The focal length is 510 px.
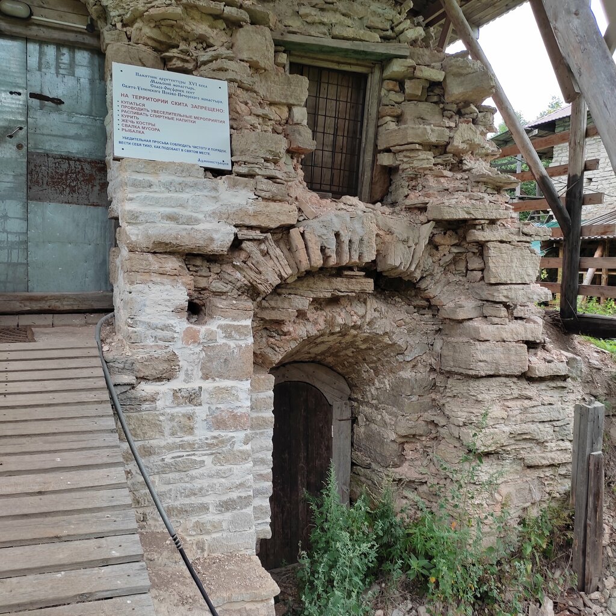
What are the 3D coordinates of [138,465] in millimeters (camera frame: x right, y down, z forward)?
(-944, 877, 2854)

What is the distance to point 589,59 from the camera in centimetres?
318

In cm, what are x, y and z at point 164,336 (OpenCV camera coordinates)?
(-91, 18, 327)

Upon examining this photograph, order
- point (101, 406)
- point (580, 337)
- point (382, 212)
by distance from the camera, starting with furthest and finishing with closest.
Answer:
point (580, 337)
point (382, 212)
point (101, 406)

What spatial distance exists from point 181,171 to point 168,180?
105mm

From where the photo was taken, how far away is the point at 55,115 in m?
3.88

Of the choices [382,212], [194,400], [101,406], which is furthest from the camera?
[382,212]

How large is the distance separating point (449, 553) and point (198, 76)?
407cm

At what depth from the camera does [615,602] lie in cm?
436

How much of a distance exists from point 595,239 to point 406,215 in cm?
975

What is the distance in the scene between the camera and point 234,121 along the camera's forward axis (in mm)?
3553

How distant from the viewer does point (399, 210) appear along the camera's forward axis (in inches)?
174

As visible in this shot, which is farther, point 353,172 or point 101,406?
point 353,172

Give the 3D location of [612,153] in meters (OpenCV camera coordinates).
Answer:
(1.81, -0.92, 3.05)

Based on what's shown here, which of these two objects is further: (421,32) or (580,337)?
(580,337)

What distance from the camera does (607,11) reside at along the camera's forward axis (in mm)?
3428

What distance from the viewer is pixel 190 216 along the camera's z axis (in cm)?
331

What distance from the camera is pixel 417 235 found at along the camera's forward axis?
4.28 metres

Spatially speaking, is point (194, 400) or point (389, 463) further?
point (389, 463)

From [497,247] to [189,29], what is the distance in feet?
9.49

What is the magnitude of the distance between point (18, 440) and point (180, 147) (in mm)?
2003

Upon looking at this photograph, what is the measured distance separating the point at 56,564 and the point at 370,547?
135 inches

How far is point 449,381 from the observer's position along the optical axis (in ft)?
15.4
